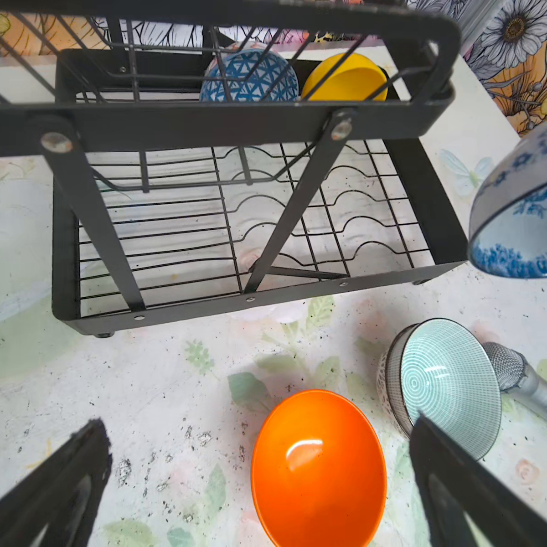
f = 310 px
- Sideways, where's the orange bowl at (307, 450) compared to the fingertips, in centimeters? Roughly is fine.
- 4 centimeters to the right
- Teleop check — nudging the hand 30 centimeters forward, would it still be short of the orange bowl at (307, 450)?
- no
